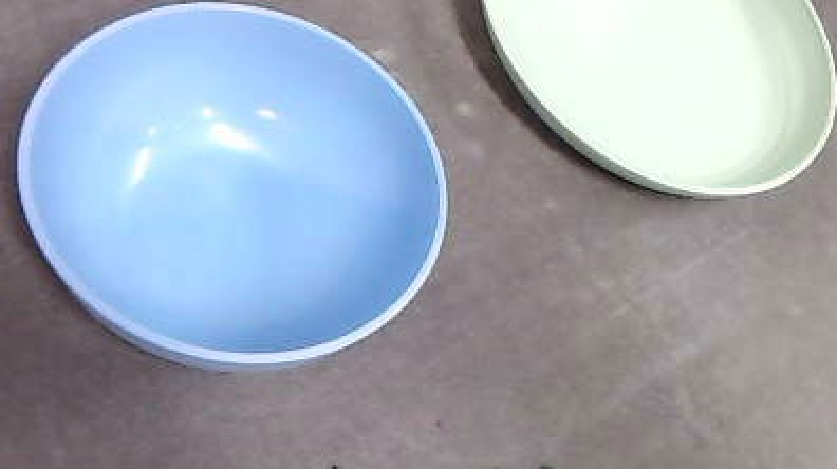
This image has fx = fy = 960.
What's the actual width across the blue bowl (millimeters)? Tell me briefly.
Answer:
About 136 mm, judging by the image.
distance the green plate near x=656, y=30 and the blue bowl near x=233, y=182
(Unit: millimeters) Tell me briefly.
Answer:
Just about 246 mm.
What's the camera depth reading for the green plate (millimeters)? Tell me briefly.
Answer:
The camera is 504 mm from the green plate.
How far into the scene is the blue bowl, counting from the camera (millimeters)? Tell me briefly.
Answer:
Estimated at 364 mm.
